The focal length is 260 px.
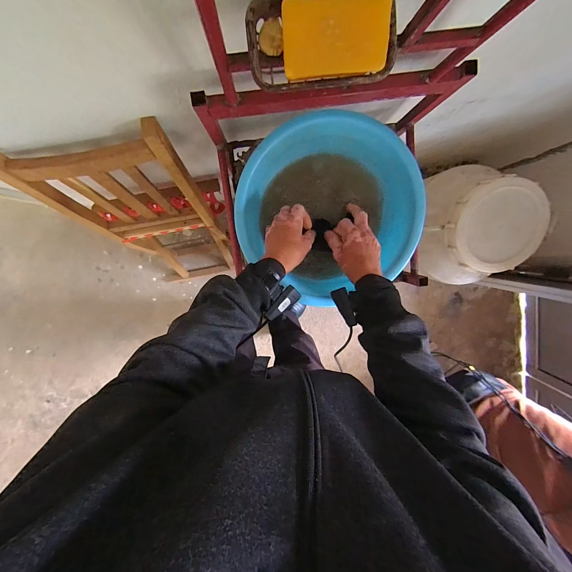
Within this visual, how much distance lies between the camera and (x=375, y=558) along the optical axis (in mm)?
175

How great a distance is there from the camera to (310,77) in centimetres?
27.6

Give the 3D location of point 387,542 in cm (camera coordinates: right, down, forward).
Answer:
(6.8, 17.2, 18.1)

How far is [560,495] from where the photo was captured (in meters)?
0.779

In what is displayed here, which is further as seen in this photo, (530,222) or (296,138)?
(530,222)

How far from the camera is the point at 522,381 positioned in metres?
1.503

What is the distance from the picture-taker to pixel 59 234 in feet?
4.232

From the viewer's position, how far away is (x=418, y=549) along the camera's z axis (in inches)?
7.07

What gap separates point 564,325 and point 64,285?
243.8 cm

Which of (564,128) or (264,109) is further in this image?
(564,128)

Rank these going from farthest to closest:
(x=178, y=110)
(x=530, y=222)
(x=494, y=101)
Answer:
(x=530, y=222) > (x=494, y=101) > (x=178, y=110)

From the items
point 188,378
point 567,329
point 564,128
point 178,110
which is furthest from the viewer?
point 567,329

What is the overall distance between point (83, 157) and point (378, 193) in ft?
1.960

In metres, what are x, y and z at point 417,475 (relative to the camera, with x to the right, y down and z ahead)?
(0.117, 0.169, 0.241)

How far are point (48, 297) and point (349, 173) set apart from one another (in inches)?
63.68

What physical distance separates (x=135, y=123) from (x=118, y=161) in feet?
0.269

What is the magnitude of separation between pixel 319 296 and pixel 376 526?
1.239ft

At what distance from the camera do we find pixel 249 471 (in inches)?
7.84

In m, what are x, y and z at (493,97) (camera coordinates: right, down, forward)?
(0.472, -0.430, 0.612)

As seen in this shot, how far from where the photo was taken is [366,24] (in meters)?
0.255

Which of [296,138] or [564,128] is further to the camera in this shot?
[564,128]

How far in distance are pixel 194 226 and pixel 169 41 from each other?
0.565 meters

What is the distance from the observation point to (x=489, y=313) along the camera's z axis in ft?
4.813
